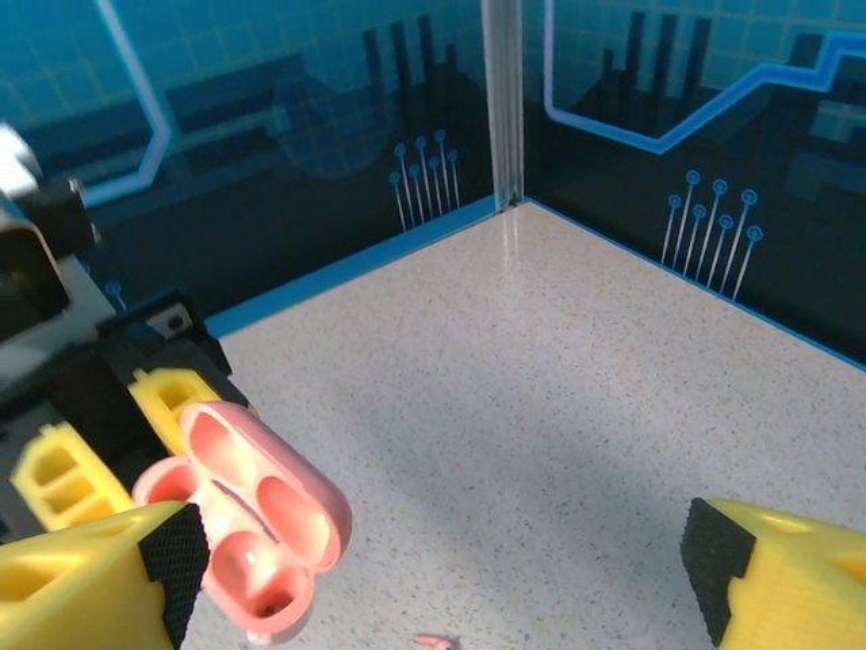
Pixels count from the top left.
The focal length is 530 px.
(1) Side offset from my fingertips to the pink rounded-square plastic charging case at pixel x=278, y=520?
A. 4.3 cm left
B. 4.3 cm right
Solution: A. 4.3 cm left
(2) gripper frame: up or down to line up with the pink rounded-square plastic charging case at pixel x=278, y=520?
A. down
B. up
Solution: A. down
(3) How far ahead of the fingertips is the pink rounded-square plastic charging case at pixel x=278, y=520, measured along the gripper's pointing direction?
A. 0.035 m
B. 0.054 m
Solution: A. 0.035 m
